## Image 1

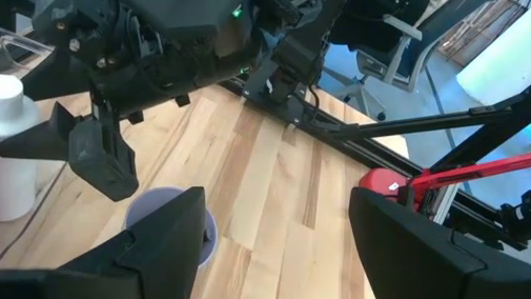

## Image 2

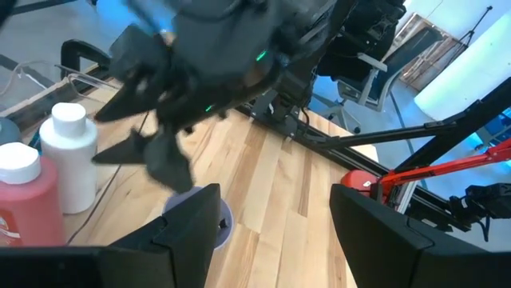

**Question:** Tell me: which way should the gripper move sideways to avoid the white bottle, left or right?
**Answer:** right

